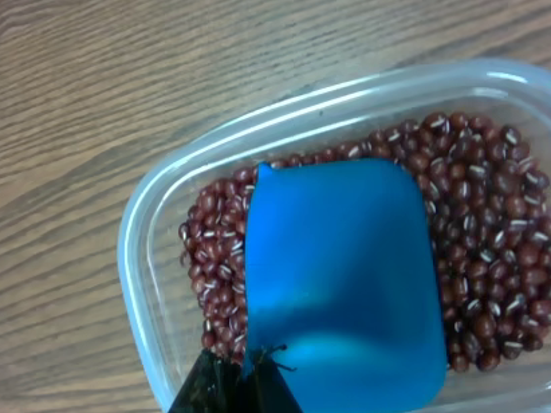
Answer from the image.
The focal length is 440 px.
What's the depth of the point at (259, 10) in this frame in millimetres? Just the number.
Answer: 210
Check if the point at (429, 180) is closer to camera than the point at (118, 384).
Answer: Yes
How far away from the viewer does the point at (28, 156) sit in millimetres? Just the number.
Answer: 230
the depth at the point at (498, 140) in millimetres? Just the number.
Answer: 151
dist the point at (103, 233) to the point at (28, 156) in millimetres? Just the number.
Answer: 61
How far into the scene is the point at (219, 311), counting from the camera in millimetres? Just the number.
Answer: 168
